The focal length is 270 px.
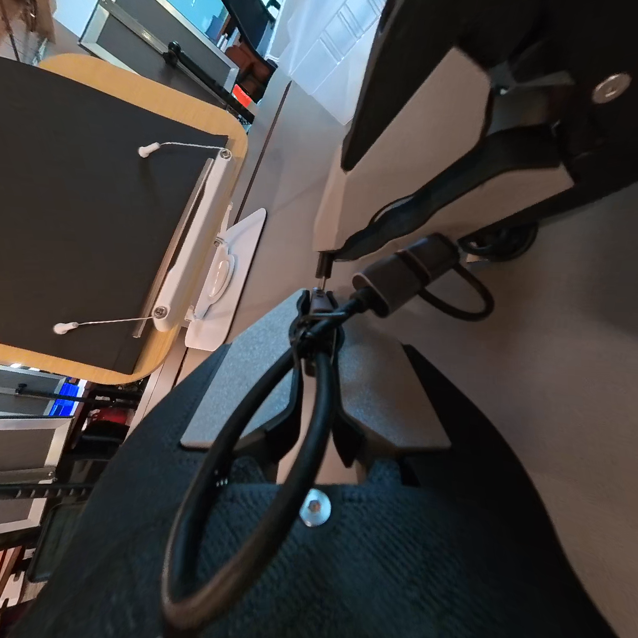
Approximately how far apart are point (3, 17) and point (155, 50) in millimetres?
6260

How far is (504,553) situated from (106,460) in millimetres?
2215

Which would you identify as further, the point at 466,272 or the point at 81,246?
the point at 81,246

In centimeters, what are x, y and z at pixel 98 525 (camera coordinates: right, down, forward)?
(-4.1, 3.9, 5.1)

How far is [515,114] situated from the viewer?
89 mm

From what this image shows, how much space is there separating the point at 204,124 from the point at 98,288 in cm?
22.7

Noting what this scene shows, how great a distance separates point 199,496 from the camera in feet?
0.167

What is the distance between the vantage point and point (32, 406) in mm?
1394

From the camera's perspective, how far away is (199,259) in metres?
0.289

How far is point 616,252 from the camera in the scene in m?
0.110

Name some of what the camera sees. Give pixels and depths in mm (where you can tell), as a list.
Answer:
- counter [519,345]: 123 mm
- small black connector [323,264]: 149 mm
- black cable [211,467]

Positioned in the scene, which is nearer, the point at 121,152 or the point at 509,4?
the point at 509,4

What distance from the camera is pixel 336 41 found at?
0.795 ft

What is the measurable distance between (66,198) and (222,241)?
7.85 inches

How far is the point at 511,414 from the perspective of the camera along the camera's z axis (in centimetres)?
11.7

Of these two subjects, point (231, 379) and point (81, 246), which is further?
point (81, 246)

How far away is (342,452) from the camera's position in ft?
0.259

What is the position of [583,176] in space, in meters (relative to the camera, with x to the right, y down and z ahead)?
(0.082, -0.044, 0.084)
